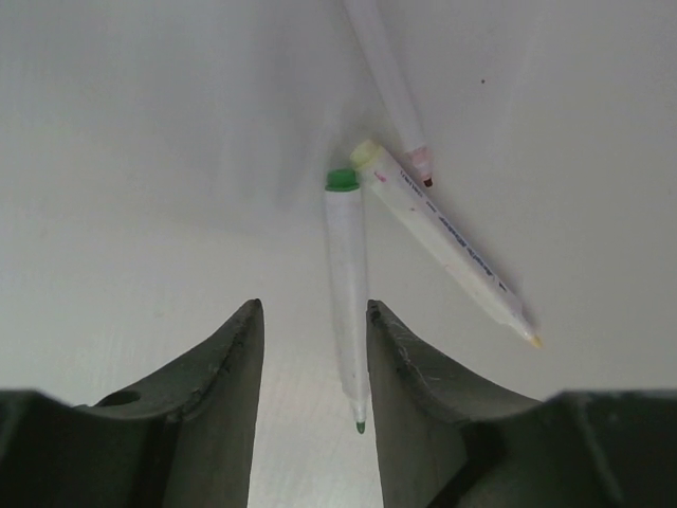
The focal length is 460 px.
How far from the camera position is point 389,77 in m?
0.158

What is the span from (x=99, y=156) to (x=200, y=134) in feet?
0.122

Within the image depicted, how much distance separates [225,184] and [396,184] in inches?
2.45

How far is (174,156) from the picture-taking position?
162 millimetres

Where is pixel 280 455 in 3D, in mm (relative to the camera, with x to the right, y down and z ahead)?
(-26, 90, 201)

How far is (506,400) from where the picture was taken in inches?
2.89

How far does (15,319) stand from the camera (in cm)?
17.3

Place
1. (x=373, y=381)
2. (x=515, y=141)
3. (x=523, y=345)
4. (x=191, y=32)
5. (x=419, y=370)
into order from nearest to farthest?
(x=419, y=370)
(x=373, y=381)
(x=191, y=32)
(x=515, y=141)
(x=523, y=345)

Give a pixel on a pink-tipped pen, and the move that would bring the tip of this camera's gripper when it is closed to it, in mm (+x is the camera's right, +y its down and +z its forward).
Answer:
(392, 85), offset (27, -77, 10)

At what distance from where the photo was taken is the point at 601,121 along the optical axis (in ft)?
0.568

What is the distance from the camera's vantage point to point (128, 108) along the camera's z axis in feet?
0.513

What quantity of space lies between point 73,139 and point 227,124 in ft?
0.182

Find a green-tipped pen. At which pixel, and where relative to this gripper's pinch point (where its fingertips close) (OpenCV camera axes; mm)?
(347, 276), offset (11, -9, 28)

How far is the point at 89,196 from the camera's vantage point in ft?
0.536

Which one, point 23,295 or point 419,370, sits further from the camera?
point 23,295

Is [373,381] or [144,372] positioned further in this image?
[144,372]

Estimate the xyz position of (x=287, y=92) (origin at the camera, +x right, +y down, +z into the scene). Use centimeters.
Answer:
(-1.8, -5.7, 16.0)

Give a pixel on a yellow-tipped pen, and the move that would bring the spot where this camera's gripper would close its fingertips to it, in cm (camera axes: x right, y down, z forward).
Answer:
(445, 238), offset (4.8, -2.4, 2.2)

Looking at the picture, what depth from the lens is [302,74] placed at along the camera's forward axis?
0.159 m

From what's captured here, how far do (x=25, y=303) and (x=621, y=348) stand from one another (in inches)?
9.78
